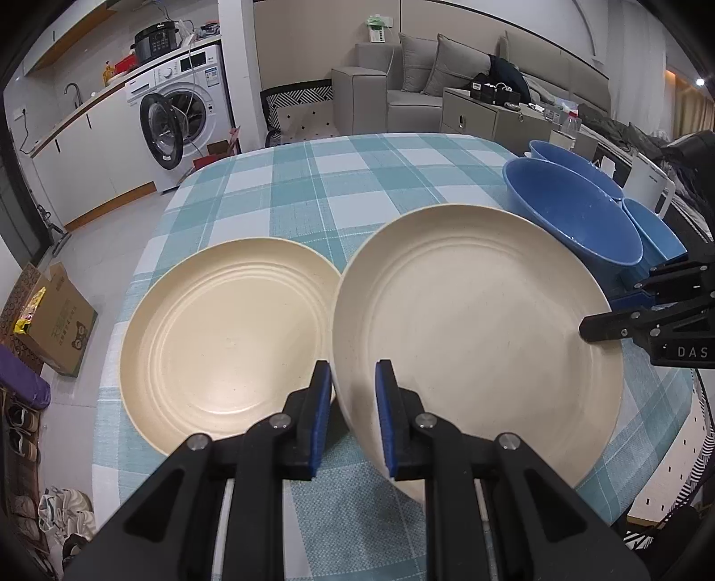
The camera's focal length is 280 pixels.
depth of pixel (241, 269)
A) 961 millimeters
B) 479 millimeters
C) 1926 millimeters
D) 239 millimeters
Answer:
D
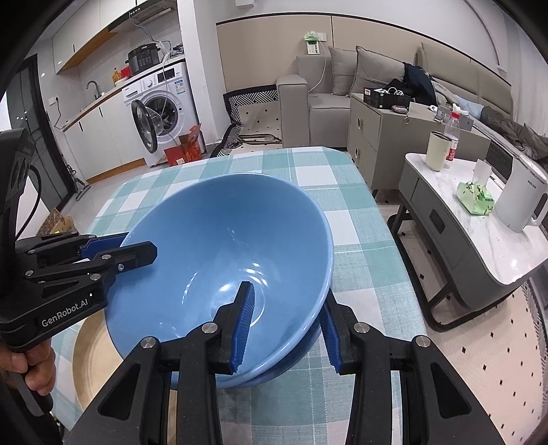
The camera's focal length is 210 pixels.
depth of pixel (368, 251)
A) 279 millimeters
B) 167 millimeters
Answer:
A
